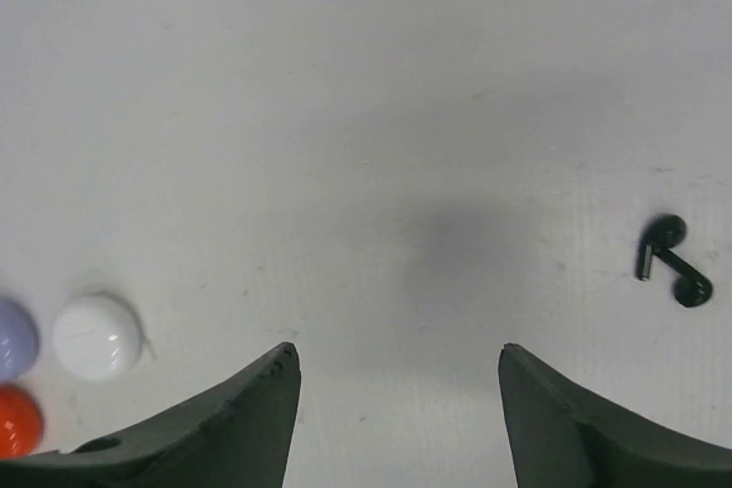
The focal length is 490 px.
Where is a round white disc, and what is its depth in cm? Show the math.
Position in the image: (96, 334)
Opposite edges: (57, 356), (137, 316)
Apparent span = √((137 − 57)² + (356 − 316)²) = 89 px
Physical span ≈ 5.0 cm
Depth = focal length × physical span ÷ apparent span = 490 × 5.0 ÷ 89 = 27.5 cm
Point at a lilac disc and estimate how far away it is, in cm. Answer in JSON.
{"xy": [14, 339], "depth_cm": 28.1}
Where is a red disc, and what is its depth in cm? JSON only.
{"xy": [15, 423], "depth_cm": 28.9}
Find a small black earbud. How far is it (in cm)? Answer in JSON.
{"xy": [670, 260], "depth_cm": 22.7}
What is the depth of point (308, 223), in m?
0.26
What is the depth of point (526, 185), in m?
0.24
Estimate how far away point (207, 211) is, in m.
0.27
